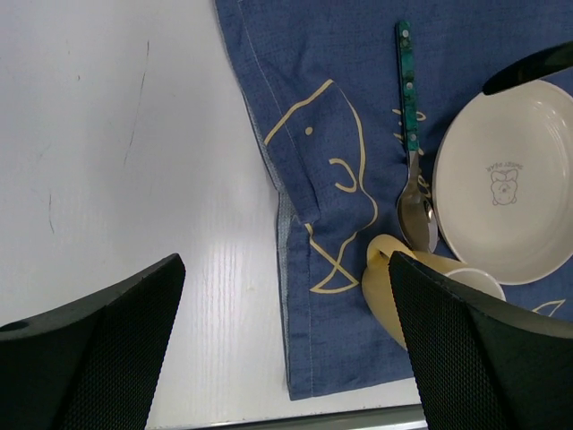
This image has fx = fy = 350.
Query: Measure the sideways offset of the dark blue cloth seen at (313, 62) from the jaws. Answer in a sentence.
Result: I need to move sideways to line up with the dark blue cloth seen at (313, 62), and the move is 22 millimeters right.
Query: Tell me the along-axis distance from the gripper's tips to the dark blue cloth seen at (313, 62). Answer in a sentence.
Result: Along the gripper's pointing direction, the dark blue cloth seen at (313, 62) lies ahead of the fingertips by 198 millimeters.
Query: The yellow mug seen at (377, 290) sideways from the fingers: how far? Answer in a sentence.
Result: The horizontal offset in the image from the tool tip to the yellow mug seen at (377, 290) is 74 millimeters right.
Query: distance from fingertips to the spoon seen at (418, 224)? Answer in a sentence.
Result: The separation between the fingertips and the spoon seen at (418, 224) measures 206 millimeters.
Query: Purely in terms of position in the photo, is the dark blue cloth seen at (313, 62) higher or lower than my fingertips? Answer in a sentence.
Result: In the photo, the dark blue cloth seen at (313, 62) appears higher than the fingertips.
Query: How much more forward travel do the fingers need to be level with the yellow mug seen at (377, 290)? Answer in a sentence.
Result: Looking down the gripper's axis, the fingertips are behind the yellow mug seen at (377, 290) by 55 millimeters.
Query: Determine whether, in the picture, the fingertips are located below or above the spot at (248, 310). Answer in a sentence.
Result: In the picture, the fingertips are above the spot at (248, 310).
